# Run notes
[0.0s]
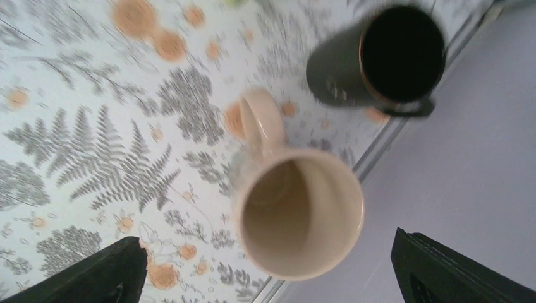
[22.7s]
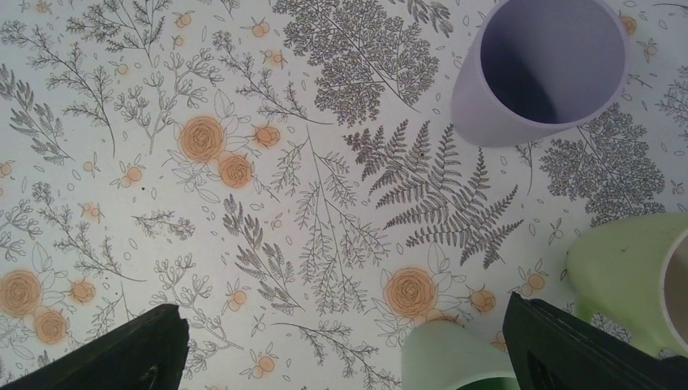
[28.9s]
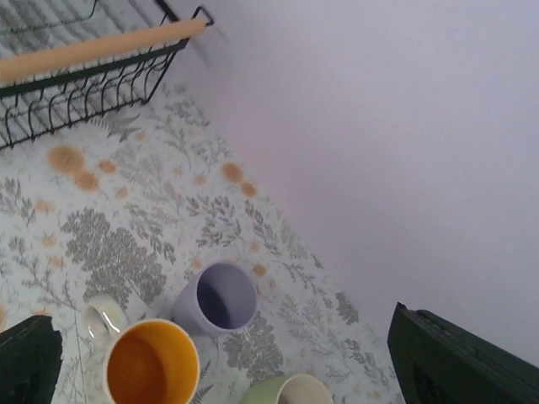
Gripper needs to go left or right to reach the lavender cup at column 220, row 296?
left
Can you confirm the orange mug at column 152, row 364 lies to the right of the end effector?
no
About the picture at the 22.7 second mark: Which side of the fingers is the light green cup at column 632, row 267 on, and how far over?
right by 15.5 cm
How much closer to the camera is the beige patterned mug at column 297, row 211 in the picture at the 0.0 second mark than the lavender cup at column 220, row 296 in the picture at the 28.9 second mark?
20.4 cm
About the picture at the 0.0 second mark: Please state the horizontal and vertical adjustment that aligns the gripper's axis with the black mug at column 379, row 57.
right by 10.4 cm, up by 4.3 cm
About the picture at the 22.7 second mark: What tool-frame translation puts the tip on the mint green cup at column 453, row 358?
right by 5.3 cm, down by 8.2 cm, forward by 5.8 cm
